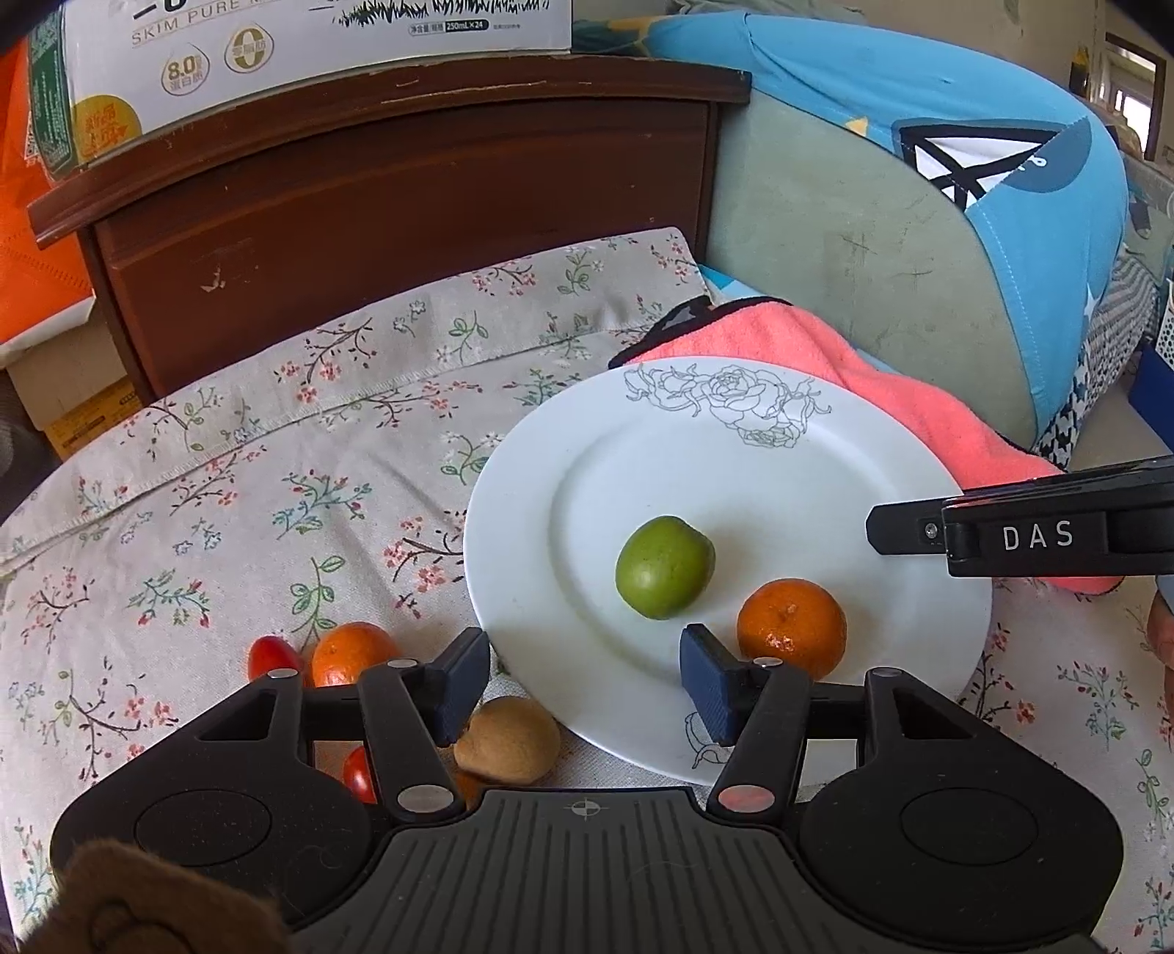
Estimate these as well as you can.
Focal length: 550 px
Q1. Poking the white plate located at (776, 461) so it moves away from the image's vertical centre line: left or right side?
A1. left

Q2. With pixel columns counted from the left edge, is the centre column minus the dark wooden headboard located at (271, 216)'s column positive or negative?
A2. positive

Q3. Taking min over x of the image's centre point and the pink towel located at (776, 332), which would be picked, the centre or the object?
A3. the centre

